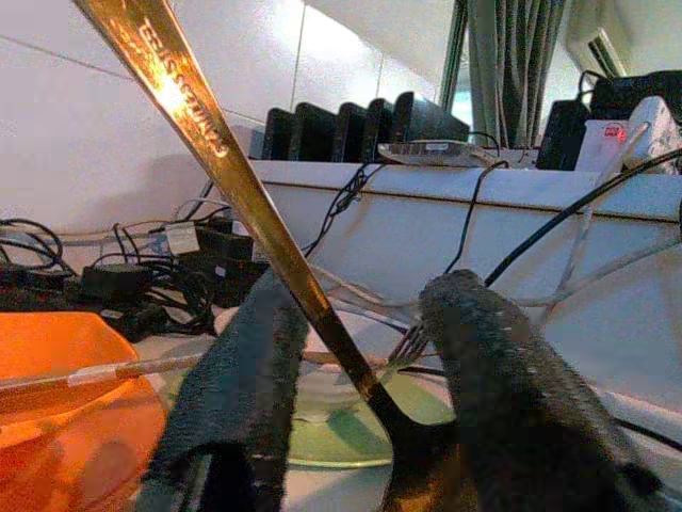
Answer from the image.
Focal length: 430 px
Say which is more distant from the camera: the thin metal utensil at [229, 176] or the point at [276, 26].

The point at [276, 26]

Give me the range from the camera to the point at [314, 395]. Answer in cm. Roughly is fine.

30cm

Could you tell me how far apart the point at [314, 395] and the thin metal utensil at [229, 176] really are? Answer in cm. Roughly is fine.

26cm

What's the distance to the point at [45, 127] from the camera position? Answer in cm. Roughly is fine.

62cm

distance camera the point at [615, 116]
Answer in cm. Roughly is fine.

44cm

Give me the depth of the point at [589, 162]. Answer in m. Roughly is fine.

0.45m

